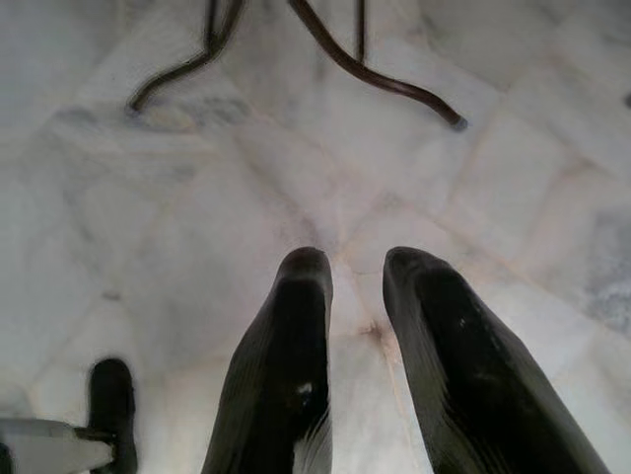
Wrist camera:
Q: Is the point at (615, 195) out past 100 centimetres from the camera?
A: Nope
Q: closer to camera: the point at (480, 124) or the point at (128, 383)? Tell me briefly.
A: That's the point at (128, 383).
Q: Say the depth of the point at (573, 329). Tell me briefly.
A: About 65.8 centimetres.
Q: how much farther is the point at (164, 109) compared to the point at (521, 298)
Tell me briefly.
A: by 13.7 centimetres
